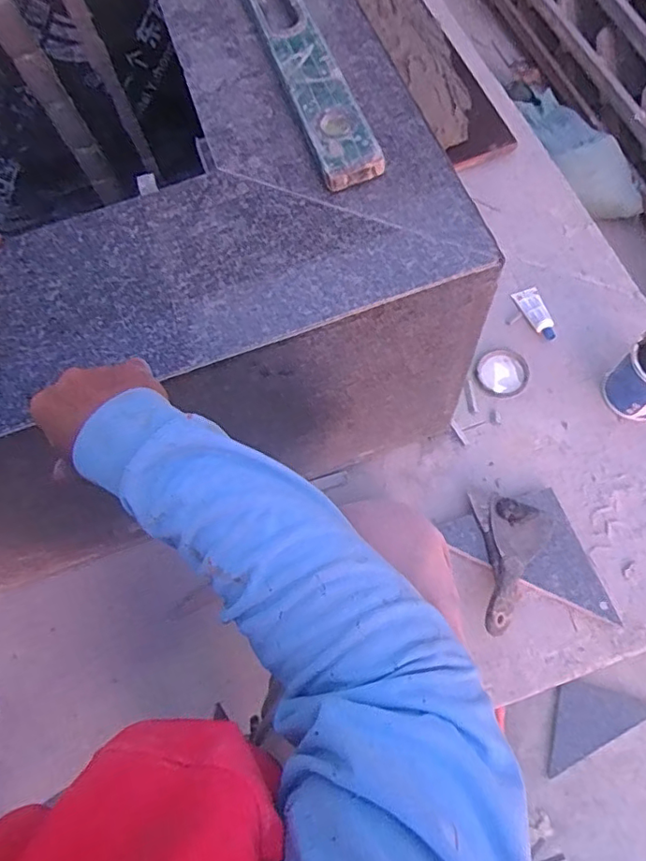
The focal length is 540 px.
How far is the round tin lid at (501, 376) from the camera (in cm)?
92.6
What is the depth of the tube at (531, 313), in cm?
95.0
